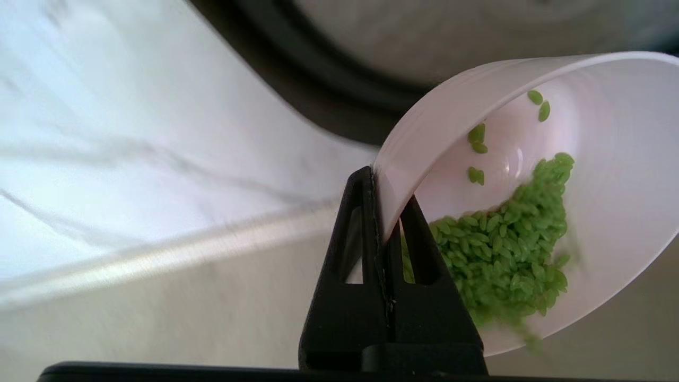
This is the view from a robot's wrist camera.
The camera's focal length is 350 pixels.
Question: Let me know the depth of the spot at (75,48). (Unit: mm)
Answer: 281 millimetres

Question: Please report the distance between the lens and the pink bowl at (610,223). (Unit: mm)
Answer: 157 millimetres

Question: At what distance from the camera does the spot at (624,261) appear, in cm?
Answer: 15.0 centimetres

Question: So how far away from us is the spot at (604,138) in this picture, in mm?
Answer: 152 millimetres

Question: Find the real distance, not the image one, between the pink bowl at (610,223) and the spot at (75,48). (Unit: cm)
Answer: 38.7 centimetres

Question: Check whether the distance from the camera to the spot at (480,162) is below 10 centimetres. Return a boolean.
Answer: false

